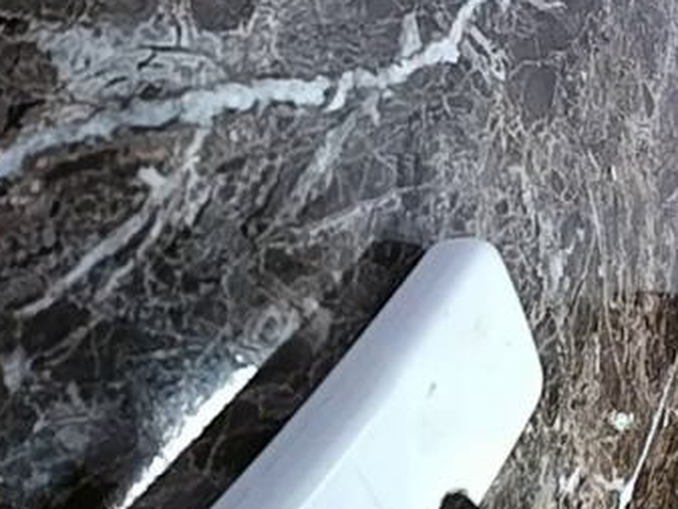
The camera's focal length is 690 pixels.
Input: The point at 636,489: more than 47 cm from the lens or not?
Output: nope
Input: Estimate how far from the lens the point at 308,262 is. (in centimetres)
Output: Approximately 14 cm.
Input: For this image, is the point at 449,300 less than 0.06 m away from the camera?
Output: nope
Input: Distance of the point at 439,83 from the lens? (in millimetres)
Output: 175 mm, roughly.
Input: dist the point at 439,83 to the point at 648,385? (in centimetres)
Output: They're about 20 cm apart.
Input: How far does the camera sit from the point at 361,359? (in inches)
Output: Close to 5 in.
